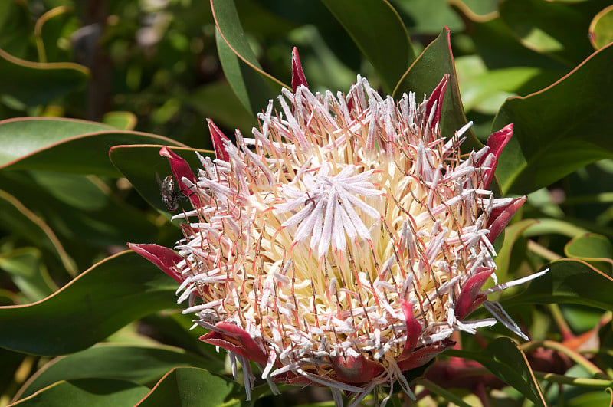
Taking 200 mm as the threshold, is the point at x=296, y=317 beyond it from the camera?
Yep.
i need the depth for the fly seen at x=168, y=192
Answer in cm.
32.7 cm.
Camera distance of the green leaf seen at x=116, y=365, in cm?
38.4 cm.
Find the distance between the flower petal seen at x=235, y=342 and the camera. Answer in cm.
29.3 cm.
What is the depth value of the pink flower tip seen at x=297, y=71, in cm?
32.6 cm.
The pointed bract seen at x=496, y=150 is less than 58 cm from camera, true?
Yep.
